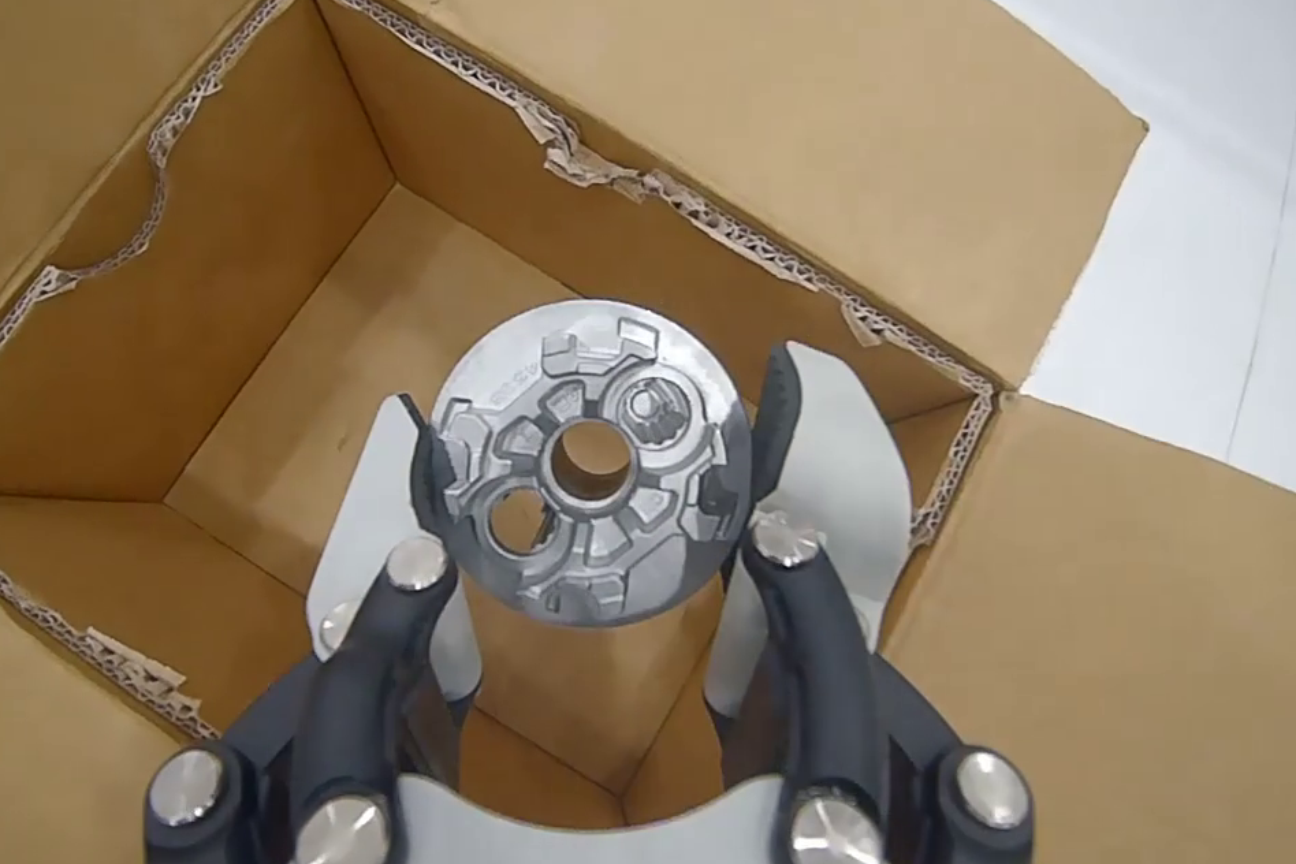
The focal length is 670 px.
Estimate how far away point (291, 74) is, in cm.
25.9
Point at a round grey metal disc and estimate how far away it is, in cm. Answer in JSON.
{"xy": [624, 555], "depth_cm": 11.0}
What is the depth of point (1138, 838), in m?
0.172
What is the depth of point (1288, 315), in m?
1.108
